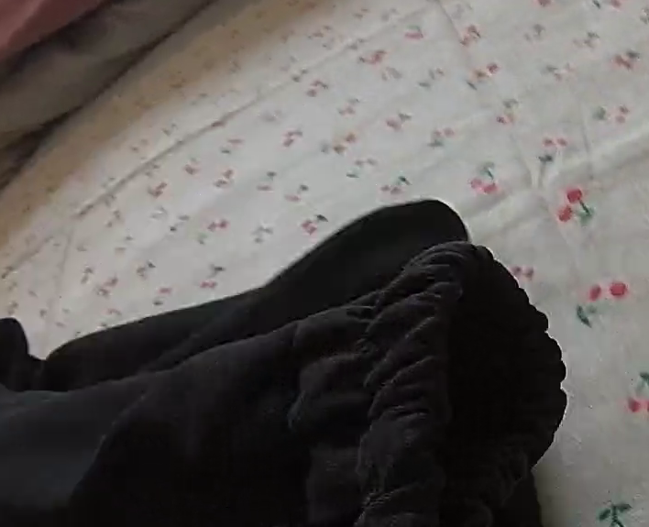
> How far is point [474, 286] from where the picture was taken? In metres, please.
Approx. 0.127 metres.
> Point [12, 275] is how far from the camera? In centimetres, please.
Approx. 50.6 centimetres.
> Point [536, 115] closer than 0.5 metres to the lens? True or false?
True.
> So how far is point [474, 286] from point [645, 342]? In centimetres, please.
Approx. 8.3 centimetres.
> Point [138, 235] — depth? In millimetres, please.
Approx. 399 millimetres.
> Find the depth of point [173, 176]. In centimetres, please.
Approx. 42.5 centimetres.
